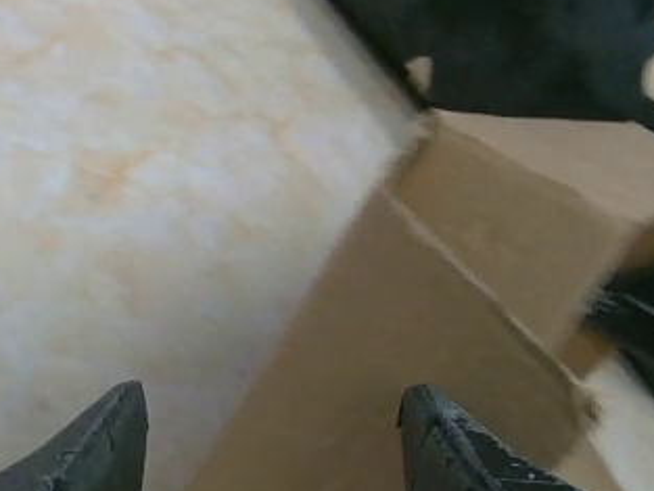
**Between the point at 157,268 and the point at 343,191, how much farther out is the latter?**
16 cm.

**What's the camera depth reading for the point at 187,352?**
37 cm.

**If I'm looking through this camera, how far away is the point at 143,224?**
41 cm.

